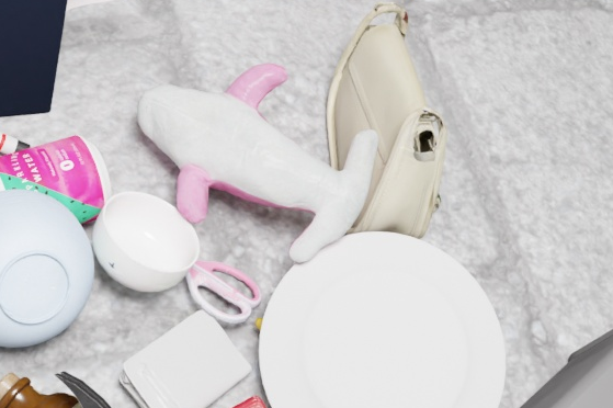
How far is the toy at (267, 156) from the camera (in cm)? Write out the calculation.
Edge pixels: (142, 133), (376, 133)
Physical size ≈ 24.5 cm
Size in pixels = 376 - 142 = 234 px
Focal length ≈ 1010 px
Distance = focal length × physical size / size in pixels = 1010 × 24.5 / 234 = 105.7 cm
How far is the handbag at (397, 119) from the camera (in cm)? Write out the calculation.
Edge pixels: (385, 4), (385, 231)
Physical size ≈ 25.0 cm
Size in pixels = 231 - 4 = 227 px
Distance = focal length × physical size / size in pixels = 1010 × 25.0 / 227 = 111.2 cm
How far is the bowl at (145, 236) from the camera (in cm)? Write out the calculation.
Edge pixels: (91, 242), (199, 242)
Physical size ≈ 10.5 cm
Size in pixels = 199 - 91 = 108 px
Distance = focal length × physical size / size in pixels = 1010 × 10.5 / 108 = 98.2 cm
